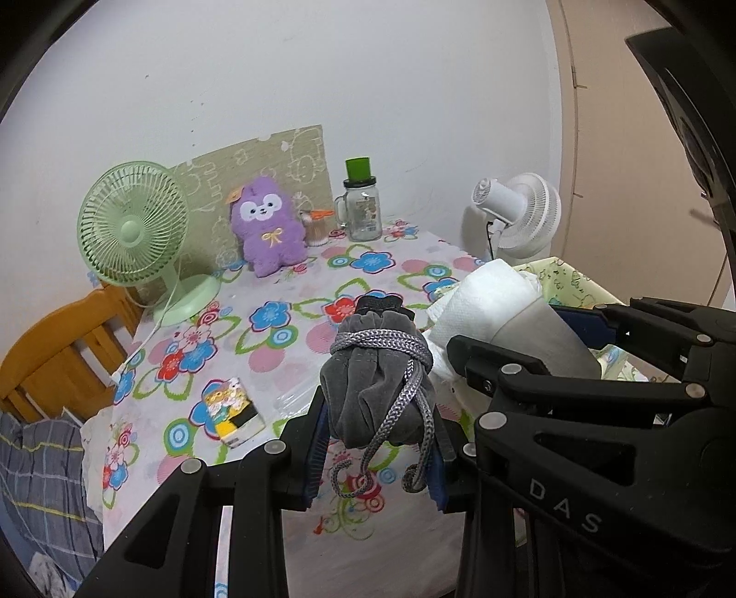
Along the camera's viewing axis, the spot at pixel (382, 506) is 20.9 cm out.
Seen from the camera, the spot at pixel (534, 202) lies further off than the spot at pixel (359, 324) by about 58.0 cm.
Between the spot at pixel (218, 410) and the spot at pixel (438, 270), the more distant from the lens is the spot at pixel (438, 270).
